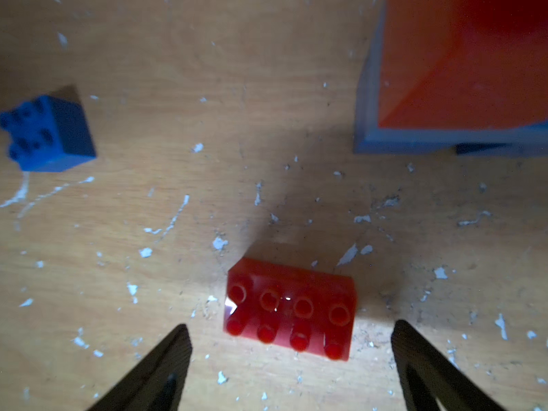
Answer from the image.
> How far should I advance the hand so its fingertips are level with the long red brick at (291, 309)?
1.5 centimetres
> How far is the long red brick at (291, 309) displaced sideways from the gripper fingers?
0.2 centimetres to the right
